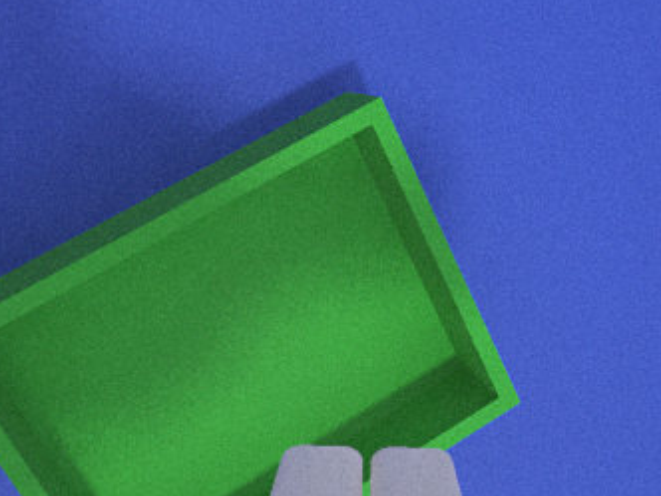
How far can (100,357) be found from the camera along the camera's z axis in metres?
0.184

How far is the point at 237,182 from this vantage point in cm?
16.5

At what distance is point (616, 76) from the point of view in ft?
0.679

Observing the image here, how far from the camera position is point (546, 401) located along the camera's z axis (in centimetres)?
22.0

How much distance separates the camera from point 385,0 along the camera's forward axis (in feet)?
0.617

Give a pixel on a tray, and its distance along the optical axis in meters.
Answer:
(220, 357), 0.191 meters

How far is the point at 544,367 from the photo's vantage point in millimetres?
218

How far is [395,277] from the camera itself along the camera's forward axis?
0.199 m

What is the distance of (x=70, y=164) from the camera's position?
0.177 meters
